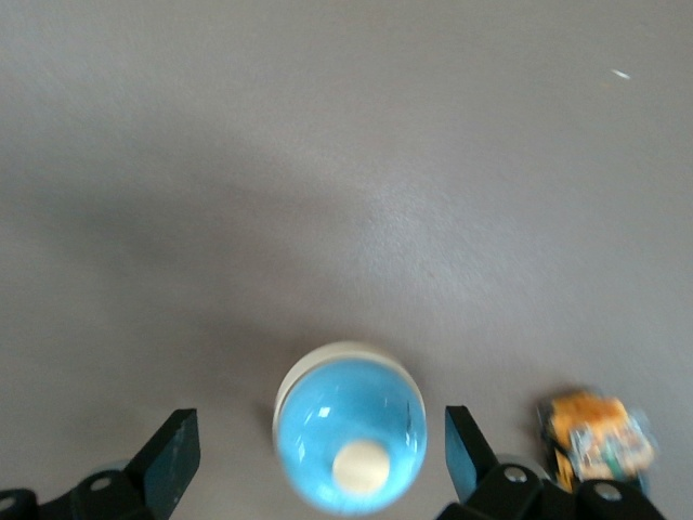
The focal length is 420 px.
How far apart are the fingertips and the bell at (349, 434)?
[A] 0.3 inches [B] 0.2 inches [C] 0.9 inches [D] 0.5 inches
[C]
